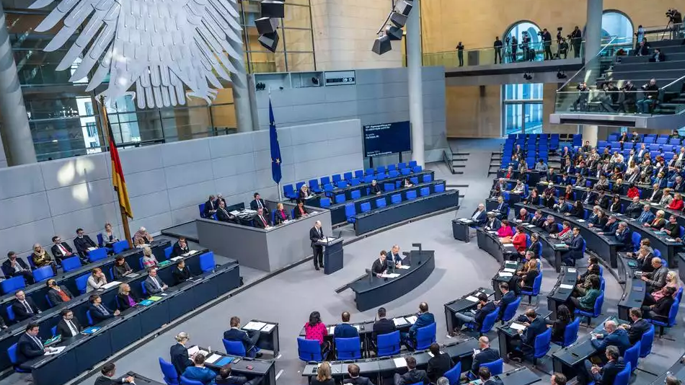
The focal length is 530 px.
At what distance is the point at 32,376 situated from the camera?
9215 millimetres

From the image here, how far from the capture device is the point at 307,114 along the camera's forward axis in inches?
895

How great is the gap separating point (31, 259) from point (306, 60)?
14.1 m

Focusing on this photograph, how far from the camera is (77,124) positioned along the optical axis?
679 inches

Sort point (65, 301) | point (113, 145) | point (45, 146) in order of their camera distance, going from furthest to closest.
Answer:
point (45, 146) → point (113, 145) → point (65, 301)

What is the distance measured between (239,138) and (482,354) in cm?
1388

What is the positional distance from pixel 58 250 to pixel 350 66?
1510 cm

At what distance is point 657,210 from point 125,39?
49.3ft

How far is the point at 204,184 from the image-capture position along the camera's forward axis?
60.5 ft

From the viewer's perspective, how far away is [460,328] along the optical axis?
32.4ft

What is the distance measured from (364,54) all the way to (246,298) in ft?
51.7

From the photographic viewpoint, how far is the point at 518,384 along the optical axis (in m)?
6.97

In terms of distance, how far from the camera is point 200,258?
42.0 ft

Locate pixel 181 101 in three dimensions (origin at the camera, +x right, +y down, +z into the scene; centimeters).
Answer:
(-480, -273, 1636)

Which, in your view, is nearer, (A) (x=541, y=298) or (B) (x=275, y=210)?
(A) (x=541, y=298)

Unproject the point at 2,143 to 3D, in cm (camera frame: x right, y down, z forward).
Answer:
(-890, -128, 1467)

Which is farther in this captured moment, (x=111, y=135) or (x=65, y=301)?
(x=111, y=135)

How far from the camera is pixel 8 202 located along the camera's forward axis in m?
13.9

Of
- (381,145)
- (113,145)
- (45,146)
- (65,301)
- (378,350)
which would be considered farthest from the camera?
(381,145)

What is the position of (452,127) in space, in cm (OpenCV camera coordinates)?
(709, -418, 3347)

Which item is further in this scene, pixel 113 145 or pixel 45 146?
pixel 45 146

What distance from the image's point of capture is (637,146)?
63.1 ft

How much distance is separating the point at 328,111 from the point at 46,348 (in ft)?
52.7
